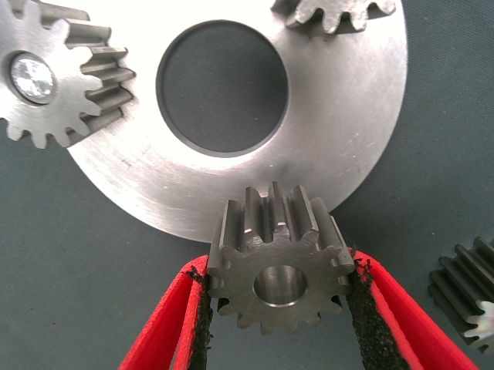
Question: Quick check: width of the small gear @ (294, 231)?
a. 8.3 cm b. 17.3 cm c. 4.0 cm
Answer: c

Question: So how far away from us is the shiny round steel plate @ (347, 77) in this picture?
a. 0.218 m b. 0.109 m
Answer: b

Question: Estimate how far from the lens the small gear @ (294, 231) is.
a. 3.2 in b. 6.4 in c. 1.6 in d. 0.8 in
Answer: a

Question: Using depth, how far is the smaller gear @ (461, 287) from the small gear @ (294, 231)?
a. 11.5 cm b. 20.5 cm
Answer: a

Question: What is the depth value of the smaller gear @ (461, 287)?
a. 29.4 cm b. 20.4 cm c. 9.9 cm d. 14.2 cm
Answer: d

